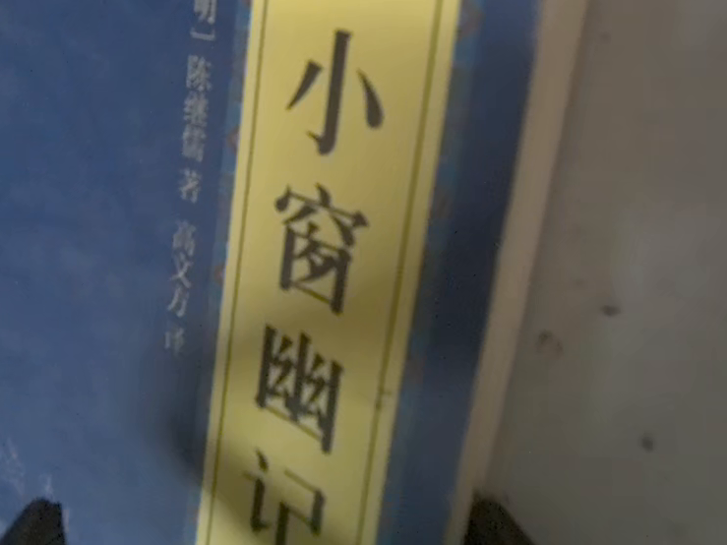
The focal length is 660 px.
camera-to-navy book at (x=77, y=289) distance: 112 mm.
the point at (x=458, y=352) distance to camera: 86 mm.
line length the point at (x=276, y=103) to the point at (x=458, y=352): 38 mm.
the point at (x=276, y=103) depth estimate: 87 mm.
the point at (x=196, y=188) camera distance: 97 mm.
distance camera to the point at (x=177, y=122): 95 mm.
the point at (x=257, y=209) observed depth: 93 mm.
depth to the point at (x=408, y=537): 95 mm.
